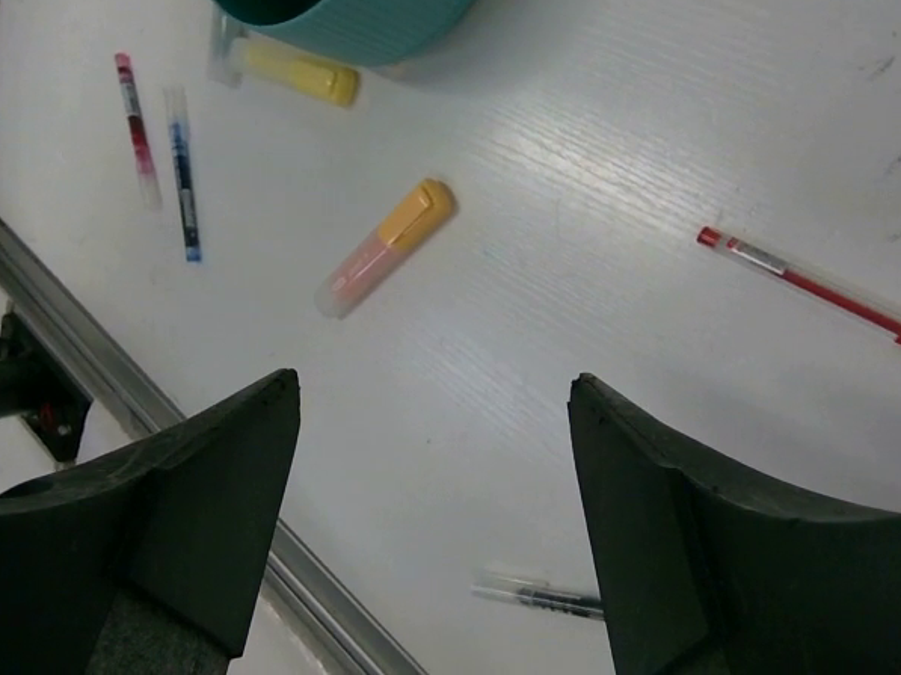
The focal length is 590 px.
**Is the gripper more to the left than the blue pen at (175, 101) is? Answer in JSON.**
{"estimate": false}

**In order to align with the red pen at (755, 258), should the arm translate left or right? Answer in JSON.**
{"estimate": "right"}

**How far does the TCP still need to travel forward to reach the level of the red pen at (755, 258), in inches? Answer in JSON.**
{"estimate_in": 3.8}

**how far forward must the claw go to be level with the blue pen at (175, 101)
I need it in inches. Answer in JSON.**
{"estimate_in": 14.0}

